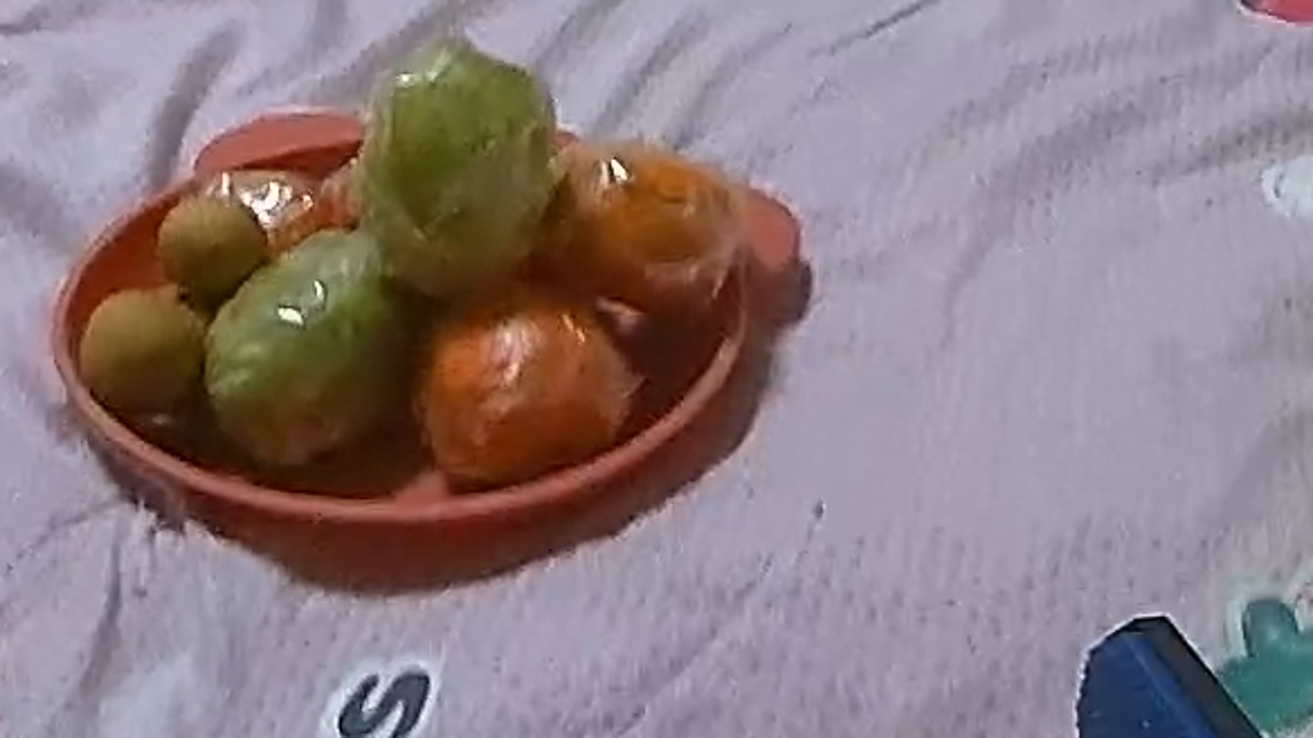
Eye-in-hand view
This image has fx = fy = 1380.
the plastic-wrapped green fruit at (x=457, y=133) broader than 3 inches No.
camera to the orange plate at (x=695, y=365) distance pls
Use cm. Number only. 28.1
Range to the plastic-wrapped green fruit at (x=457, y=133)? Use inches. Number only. 10.2
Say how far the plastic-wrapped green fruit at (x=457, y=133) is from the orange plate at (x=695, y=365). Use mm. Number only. 69
